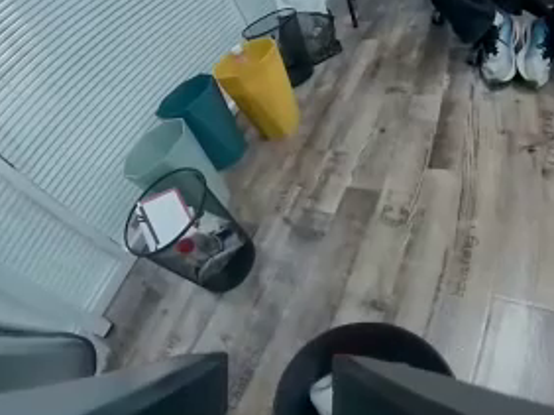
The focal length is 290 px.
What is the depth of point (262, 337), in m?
0.626
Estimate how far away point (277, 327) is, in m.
0.626
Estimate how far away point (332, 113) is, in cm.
95.4
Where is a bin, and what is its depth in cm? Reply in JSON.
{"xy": [254, 79], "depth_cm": 80.0}
